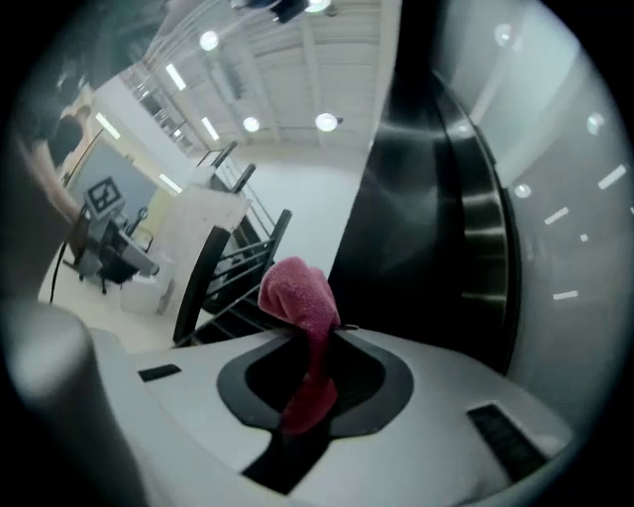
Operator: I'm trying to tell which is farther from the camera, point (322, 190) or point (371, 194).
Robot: point (322, 190)
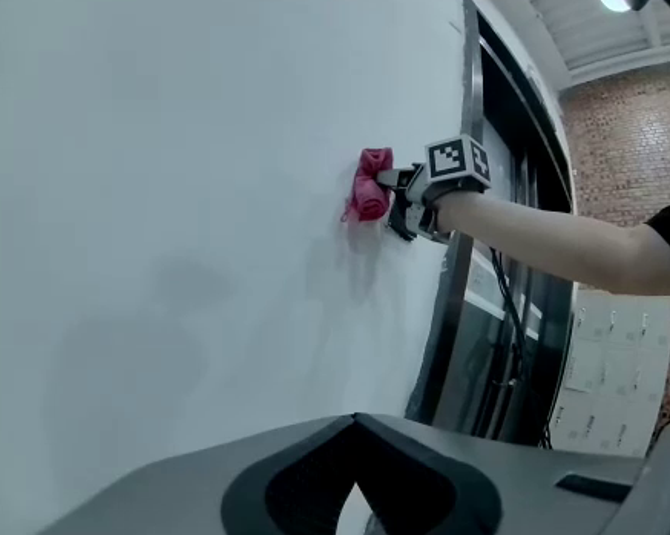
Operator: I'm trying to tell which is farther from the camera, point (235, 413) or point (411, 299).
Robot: point (411, 299)
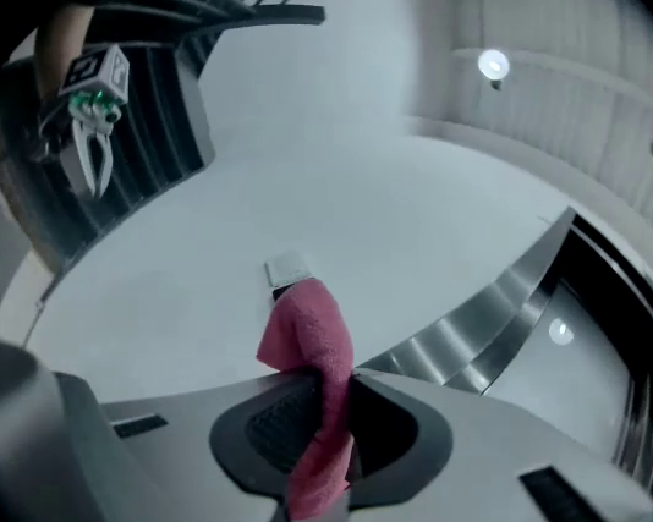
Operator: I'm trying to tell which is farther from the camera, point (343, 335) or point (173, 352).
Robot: point (173, 352)
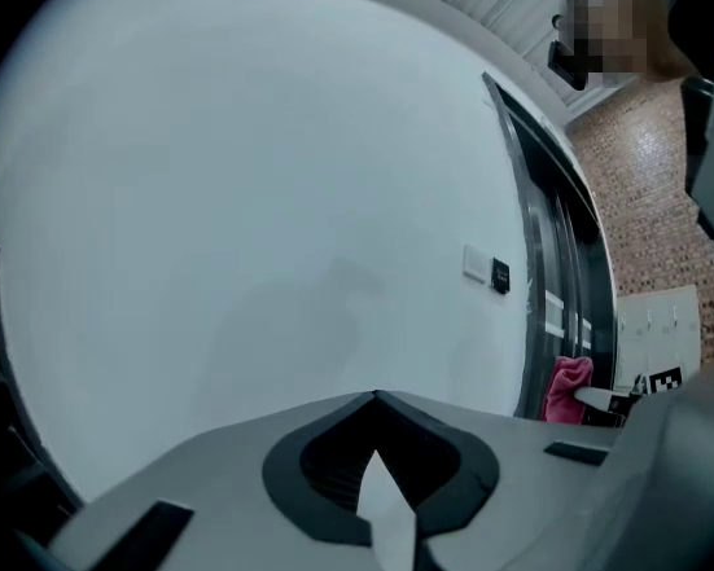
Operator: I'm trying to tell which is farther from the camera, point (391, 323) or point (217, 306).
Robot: point (391, 323)
